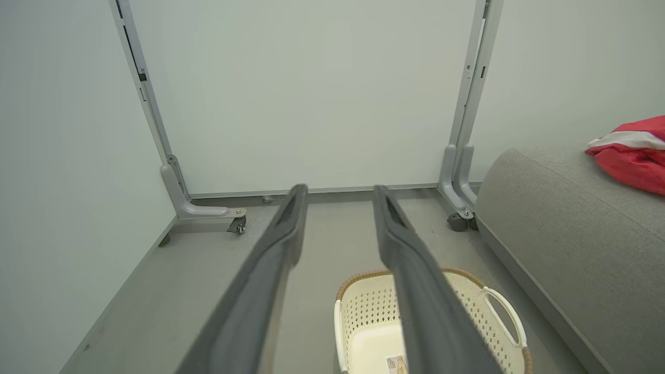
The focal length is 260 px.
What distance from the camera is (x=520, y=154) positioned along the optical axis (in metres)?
0.624

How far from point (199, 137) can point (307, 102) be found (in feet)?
1.223

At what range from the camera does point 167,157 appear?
838 mm

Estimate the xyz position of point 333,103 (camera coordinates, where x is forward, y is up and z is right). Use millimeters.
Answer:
(811, 239, 0)

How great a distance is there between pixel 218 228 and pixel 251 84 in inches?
18.87

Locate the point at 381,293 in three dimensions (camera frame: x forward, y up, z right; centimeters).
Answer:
(53.7, -24.4, 10.2)

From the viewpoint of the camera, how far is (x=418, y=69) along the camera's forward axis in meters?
0.786

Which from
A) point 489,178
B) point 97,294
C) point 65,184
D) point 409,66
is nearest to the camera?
point 65,184

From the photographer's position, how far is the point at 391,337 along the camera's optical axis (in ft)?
1.786

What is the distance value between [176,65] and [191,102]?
106 mm

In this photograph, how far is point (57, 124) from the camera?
1.401 feet

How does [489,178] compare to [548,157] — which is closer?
[548,157]

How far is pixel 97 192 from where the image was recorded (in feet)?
1.685

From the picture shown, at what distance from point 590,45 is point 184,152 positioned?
138.4 centimetres

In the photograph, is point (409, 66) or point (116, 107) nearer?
point (116, 107)

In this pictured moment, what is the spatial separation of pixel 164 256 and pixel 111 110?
0.451 metres

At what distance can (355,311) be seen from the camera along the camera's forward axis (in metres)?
0.528

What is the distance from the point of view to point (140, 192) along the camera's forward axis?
64.3 centimetres

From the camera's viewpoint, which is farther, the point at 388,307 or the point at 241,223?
the point at 241,223

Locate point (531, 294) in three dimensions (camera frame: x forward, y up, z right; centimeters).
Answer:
(55.9, -26.5, 44.8)

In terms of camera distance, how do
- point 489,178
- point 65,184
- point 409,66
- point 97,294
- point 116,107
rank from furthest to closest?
point 409,66, point 489,178, point 116,107, point 97,294, point 65,184

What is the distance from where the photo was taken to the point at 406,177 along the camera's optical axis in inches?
38.04

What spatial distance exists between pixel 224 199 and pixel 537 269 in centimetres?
98.5
